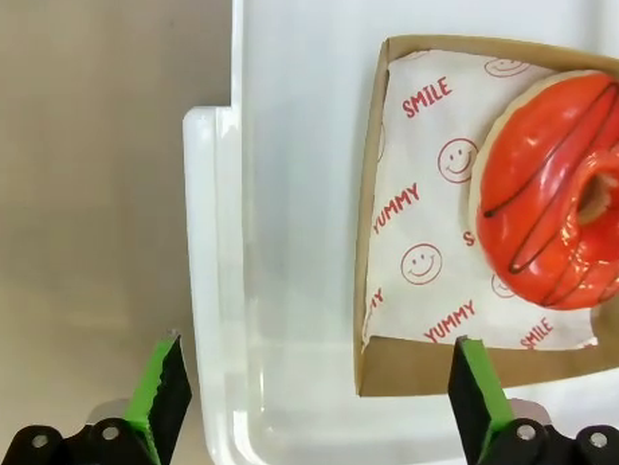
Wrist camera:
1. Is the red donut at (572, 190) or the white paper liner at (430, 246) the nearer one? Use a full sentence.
Of the red donut at (572, 190) and the white paper liner at (430, 246), the lower depth value goes to the red donut.
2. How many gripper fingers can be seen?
Two gripper fingers can be seen.
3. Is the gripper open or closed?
The gripper is open.
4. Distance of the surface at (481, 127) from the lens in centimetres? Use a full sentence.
From where the picture was taken, the surface at (481, 127) is about 17.8 centimeters away.
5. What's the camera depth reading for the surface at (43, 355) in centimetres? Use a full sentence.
The range from the camera to the surface at (43, 355) is 20.6 centimeters.
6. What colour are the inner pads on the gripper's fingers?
Bright green
